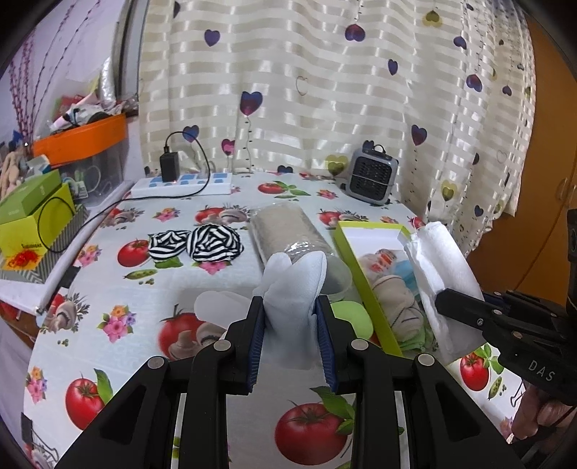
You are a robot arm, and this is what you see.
Q: Along the viewing direction, how far away is the surface at 220,146? (Unit: cm)
A: 54.7cm or so.
Q: Given the surface at 290,362 and the surface at 416,193, return the one closer to the camera.
A: Closer: the surface at 290,362
Q: What depth does the camera see the surface at 269,56 at? (Unit: cm)
A: The surface at 269,56 sits about 38.3cm away.
Q: Under 30cm from the camera, the surface at 330,135?
A: Nope.
